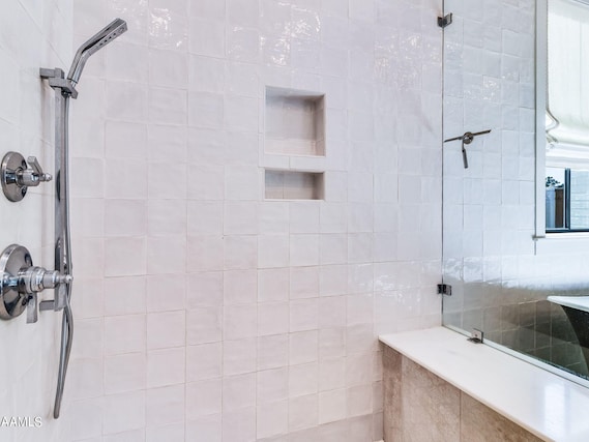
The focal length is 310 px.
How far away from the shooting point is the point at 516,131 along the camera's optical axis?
193 cm

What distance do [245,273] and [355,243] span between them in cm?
61

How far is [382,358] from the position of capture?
1732mm

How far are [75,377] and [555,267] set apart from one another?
2498 mm

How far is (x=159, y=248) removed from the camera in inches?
52.0

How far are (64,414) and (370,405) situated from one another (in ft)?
4.67

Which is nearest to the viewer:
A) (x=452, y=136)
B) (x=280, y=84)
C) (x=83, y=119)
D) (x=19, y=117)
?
(x=19, y=117)

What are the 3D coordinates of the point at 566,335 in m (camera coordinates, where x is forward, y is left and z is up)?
(1.65, -1.38, -0.59)

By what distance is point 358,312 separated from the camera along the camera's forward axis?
5.54 feet

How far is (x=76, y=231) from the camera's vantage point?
120cm

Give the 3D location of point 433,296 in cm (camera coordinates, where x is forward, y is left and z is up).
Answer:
(188, -81, -45)

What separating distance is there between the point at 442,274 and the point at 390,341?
534 mm

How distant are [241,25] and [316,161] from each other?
720mm

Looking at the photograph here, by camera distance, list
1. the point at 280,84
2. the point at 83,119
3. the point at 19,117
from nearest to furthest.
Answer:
1. the point at 19,117
2. the point at 83,119
3. the point at 280,84

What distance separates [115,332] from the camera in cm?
126

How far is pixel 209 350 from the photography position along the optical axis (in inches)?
55.2

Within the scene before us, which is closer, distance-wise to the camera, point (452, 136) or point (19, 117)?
point (19, 117)

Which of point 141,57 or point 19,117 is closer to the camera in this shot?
point 19,117

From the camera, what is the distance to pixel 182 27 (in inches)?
52.9

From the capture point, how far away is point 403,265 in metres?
1.80

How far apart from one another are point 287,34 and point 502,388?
180 centimetres

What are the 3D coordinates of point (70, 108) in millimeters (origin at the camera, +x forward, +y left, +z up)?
(1194, 884, 445)

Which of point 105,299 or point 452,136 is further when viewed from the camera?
point 452,136
